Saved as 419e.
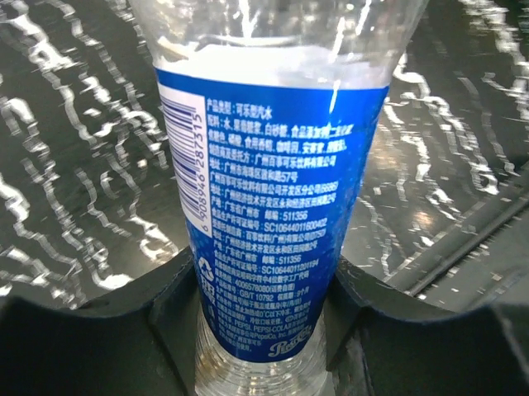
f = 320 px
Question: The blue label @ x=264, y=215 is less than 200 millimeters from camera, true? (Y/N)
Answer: Y

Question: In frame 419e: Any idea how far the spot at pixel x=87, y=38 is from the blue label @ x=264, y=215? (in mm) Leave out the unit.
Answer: 343

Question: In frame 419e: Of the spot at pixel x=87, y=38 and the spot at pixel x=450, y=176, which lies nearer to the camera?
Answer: spot at pixel x=87, y=38

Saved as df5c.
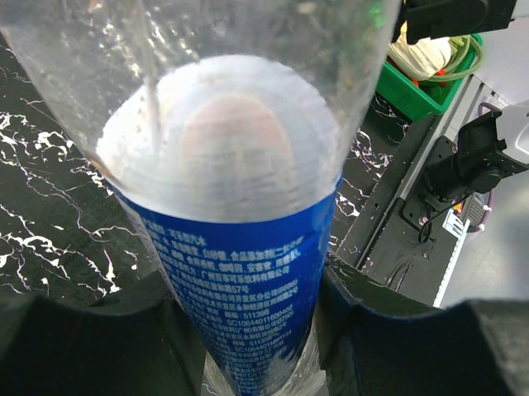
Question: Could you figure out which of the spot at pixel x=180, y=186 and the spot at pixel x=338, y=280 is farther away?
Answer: spot at pixel x=338, y=280

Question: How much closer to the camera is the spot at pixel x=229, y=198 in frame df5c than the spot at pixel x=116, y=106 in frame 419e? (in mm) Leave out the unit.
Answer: 266

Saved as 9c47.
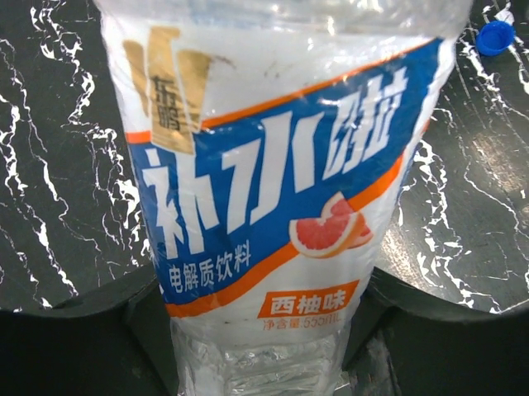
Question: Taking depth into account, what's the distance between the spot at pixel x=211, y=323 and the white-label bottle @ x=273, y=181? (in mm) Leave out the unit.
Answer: 40

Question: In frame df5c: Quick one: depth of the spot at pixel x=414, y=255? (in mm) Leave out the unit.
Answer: 486

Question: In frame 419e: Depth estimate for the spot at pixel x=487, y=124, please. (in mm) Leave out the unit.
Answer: 385

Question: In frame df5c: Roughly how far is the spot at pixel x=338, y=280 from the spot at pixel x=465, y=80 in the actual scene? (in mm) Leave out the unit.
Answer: 758

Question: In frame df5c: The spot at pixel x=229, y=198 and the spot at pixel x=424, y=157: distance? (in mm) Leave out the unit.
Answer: 583

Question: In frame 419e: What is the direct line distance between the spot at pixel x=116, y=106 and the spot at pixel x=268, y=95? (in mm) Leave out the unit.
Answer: 311

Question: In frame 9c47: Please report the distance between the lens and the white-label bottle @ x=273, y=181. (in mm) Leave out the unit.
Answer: 57

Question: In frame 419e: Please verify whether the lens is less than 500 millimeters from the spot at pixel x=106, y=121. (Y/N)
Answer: Y

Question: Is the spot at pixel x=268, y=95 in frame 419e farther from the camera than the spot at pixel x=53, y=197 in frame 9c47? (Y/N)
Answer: N

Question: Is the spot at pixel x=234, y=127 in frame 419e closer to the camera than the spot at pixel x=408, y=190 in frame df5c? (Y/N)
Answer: Y

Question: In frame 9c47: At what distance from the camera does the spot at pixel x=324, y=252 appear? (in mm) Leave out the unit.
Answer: 65

